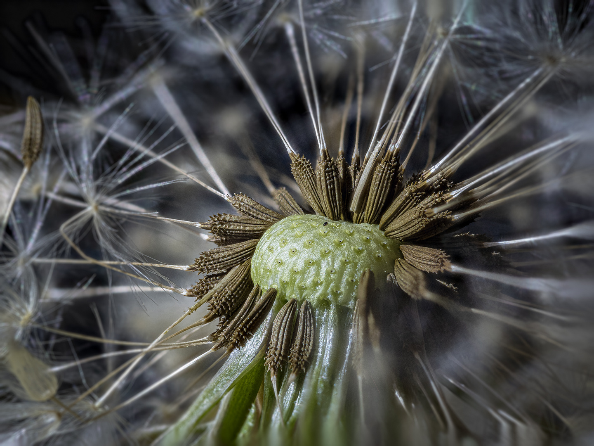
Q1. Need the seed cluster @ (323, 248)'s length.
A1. 0.013 m

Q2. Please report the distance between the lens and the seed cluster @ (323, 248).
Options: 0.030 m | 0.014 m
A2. 0.030 m

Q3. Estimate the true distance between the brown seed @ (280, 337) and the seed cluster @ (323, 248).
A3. 0.004 m

